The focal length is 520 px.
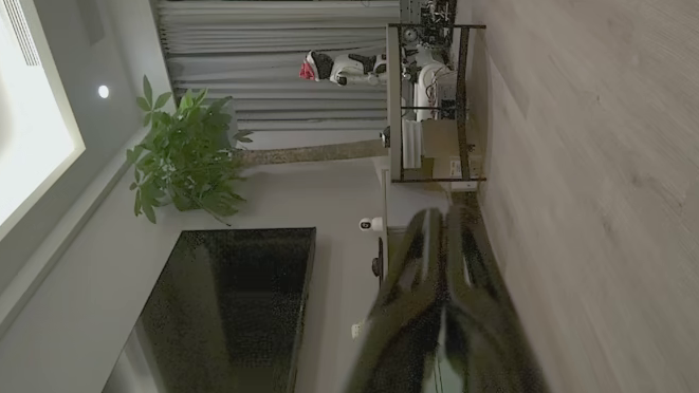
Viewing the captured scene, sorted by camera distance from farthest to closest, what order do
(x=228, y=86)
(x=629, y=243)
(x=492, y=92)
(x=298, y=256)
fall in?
(x=228, y=86) → (x=298, y=256) → (x=492, y=92) → (x=629, y=243)

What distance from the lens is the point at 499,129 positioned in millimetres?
2160

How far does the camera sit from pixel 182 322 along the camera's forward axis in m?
2.560

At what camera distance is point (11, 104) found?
3495 mm

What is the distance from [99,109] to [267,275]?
7.273 ft

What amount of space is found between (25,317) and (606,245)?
2.847m

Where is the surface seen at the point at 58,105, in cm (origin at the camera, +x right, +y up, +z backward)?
(-184.8, 60.1, -369.8)

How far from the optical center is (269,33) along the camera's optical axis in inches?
155.73

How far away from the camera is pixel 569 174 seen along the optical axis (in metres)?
1.347

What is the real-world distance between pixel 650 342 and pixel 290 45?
3.456 m

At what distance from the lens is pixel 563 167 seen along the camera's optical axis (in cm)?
139.7

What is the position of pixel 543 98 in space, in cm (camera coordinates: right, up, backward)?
(59.5, 29.6, -154.2)

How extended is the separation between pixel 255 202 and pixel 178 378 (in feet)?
3.989

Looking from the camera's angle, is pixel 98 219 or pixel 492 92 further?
pixel 98 219

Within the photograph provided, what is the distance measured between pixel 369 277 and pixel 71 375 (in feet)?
4.433

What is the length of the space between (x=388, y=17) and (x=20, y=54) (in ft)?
7.650

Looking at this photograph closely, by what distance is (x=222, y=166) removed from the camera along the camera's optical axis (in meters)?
3.384

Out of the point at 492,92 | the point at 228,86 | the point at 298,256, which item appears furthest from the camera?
the point at 228,86

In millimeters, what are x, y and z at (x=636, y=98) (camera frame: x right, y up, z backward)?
(553, 185, -938)

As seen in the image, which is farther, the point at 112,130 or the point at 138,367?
the point at 112,130

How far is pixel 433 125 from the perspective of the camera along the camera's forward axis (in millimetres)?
2639

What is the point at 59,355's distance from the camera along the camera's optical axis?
8.891 feet
